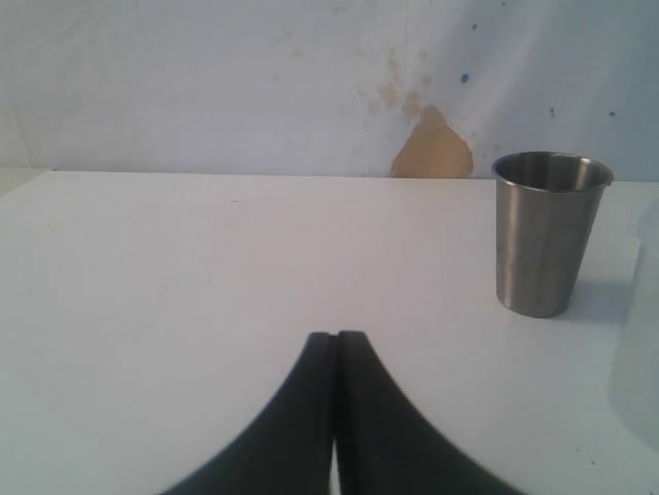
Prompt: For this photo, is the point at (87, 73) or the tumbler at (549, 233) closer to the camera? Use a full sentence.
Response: Of the point at (87, 73) and the tumbler at (549, 233), the shallower in depth is the tumbler at (549, 233).

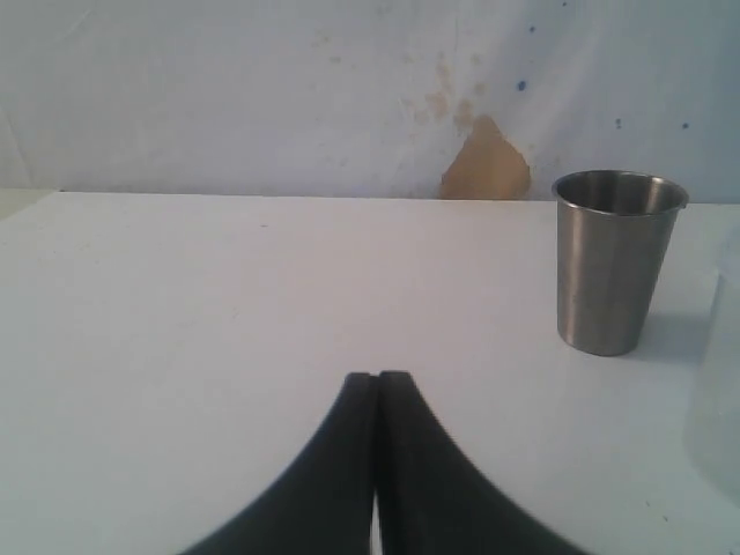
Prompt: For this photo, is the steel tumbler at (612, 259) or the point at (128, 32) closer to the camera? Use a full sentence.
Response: Of the steel tumbler at (612, 259) and the point at (128, 32), the shallower in depth is the steel tumbler at (612, 259).

